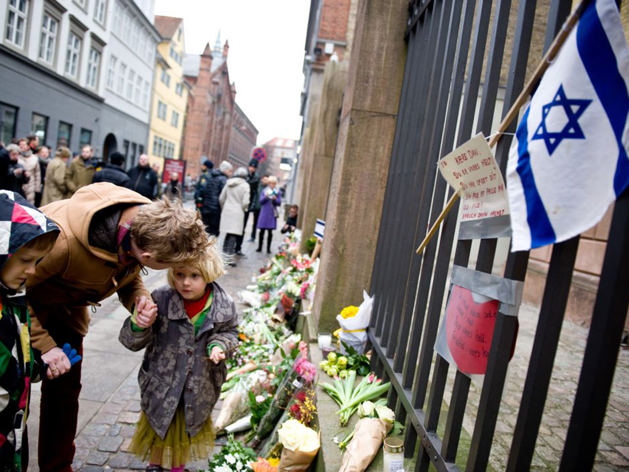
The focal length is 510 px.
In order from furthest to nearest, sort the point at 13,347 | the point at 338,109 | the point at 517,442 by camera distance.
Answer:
the point at 338,109 → the point at 13,347 → the point at 517,442

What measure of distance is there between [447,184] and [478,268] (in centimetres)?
69

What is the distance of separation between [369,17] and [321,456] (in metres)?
2.90

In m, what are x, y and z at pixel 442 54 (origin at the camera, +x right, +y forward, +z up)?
(0.68, 2.73, 0.97)

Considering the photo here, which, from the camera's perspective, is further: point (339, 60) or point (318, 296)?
point (339, 60)

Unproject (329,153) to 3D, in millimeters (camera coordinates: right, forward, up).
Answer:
(253, 8883, 1435)

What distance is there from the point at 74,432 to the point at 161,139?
137 feet

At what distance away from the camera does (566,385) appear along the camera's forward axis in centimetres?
479

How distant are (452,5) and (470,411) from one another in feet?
9.71

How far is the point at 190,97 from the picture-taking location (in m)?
54.8

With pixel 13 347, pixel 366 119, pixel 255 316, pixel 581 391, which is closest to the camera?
pixel 581 391

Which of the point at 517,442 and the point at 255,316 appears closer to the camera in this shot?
the point at 517,442

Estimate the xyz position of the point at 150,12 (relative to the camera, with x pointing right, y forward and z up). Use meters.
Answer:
(-10.91, 33.97, 14.84)

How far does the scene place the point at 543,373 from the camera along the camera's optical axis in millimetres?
1374

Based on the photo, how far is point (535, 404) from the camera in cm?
139

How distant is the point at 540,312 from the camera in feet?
4.47

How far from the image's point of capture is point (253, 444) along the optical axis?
3.54 m

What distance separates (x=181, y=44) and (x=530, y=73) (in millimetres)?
43858

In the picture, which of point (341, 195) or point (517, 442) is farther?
point (341, 195)

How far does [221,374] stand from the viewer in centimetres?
310

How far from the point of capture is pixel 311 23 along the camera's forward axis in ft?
105

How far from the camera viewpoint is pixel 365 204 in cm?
385

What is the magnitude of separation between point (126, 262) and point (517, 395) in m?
3.58
